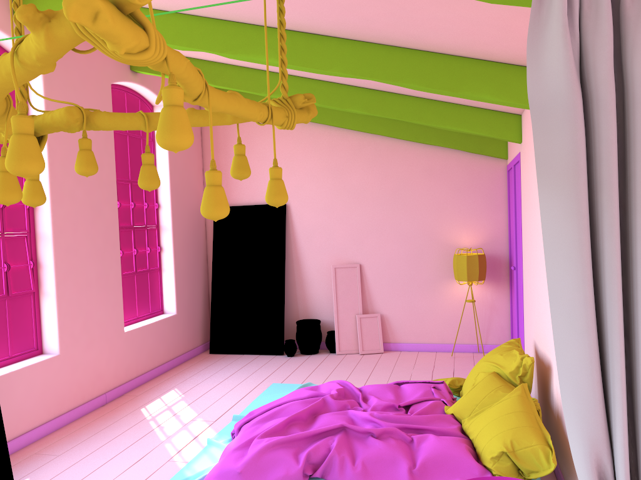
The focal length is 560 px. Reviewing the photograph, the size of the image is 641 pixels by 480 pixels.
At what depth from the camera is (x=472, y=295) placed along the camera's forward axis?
7.46m

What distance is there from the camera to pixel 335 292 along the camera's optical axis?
799 centimetres

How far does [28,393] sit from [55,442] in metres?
0.51

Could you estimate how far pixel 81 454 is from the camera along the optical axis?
4.76 metres

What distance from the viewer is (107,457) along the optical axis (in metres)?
4.67

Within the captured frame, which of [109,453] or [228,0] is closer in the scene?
[228,0]

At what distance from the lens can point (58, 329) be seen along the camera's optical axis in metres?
5.45

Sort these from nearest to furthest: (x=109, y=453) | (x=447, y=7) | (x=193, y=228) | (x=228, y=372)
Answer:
(x=447, y=7) < (x=109, y=453) < (x=228, y=372) < (x=193, y=228)

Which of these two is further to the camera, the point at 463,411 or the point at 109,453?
the point at 109,453

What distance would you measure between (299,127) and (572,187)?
6631 mm

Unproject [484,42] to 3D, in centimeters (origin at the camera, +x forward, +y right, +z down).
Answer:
(365, 108, -134)

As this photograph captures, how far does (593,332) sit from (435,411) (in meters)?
2.76

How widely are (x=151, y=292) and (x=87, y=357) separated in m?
1.73

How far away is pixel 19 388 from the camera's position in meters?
4.95

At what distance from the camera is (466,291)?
775cm

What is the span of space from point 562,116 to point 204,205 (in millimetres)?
1249

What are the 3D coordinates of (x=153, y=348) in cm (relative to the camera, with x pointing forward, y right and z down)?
(710, -214, 131)

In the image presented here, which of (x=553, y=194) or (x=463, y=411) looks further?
(x=463, y=411)

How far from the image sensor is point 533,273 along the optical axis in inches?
202

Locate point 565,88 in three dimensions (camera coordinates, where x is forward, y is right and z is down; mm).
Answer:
(1847, 815, -526)

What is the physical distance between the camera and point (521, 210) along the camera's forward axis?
5927 millimetres

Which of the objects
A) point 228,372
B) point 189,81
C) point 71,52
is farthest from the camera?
point 228,372

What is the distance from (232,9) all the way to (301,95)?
192 centimetres
